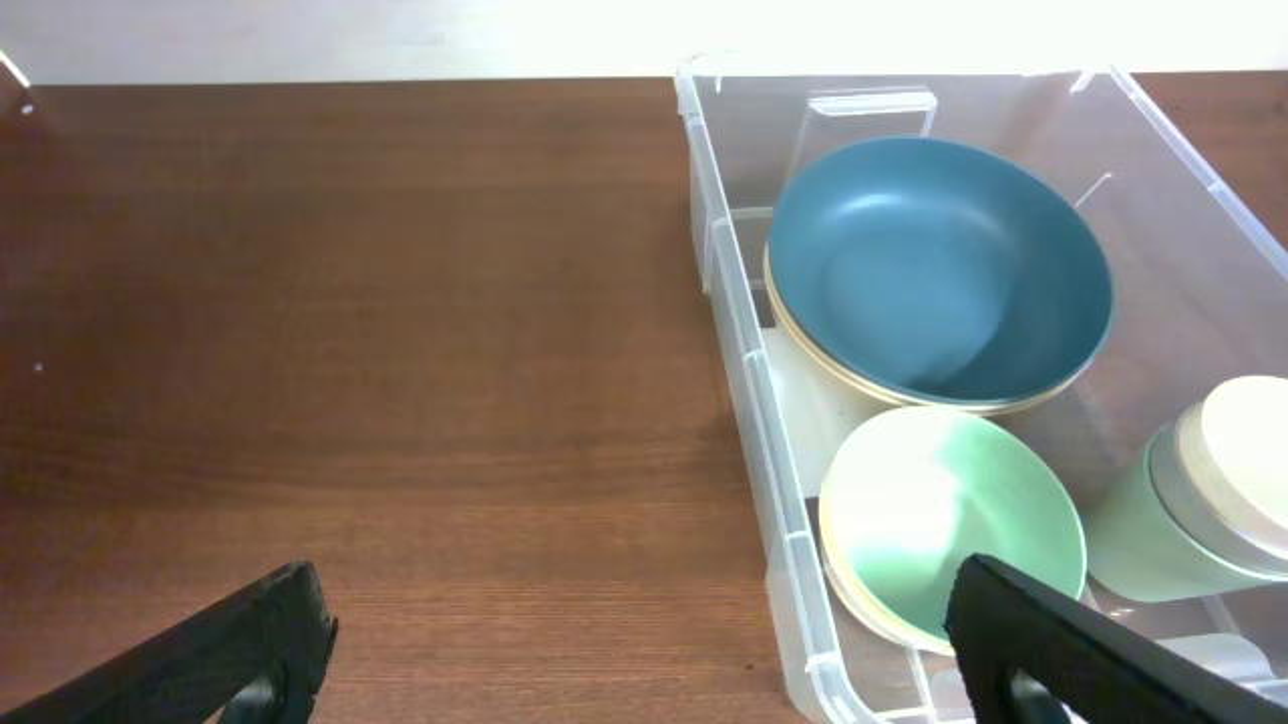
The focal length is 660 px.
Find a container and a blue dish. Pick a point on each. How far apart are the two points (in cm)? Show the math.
Container: pixel (775, 109), depth ≈ 44.3 cm
Blue dish: pixel (940, 268), depth ≈ 44.9 cm
Gap in the image plane ≈ 15.7 cm
Depth gap = 44.9 - 44.3 = 0.6 cm
Straight-line distance = sqrt(gap in the image plane^2 + depth gap^2) = sqrt(15.7^2 + 0.6^2) = 15.7 cm
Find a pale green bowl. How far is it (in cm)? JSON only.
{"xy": [940, 491], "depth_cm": 37.7}
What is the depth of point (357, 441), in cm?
40.9
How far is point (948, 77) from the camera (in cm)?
43.3
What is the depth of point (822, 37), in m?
0.60
